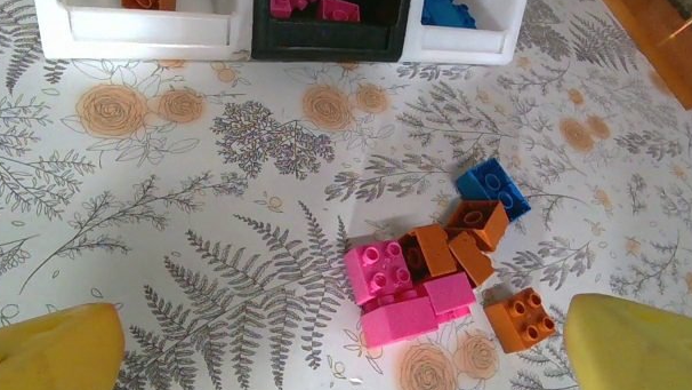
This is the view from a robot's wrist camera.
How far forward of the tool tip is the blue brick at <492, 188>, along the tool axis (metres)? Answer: About 0.218 metres.
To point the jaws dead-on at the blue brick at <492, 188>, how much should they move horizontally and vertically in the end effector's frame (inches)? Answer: Right 4.5 inches, down 3.6 inches.
